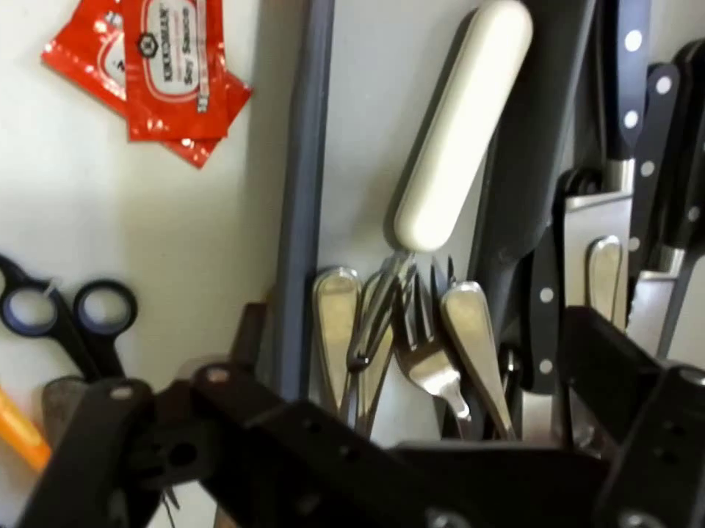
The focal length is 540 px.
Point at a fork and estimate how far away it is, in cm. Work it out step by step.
Location: (422, 356)
Endpoints: (401, 370), (451, 348)
Size in pixels = √((451 - 401)² + (370 - 348)²) = 55 px
True size ≈ 2.8 cm
Depth = focal length · true size / size in pixels = 540 · 2.8 / 55 = 27.5 cm
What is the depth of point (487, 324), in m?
0.27
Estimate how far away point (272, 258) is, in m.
0.27
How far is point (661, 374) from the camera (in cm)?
11.9
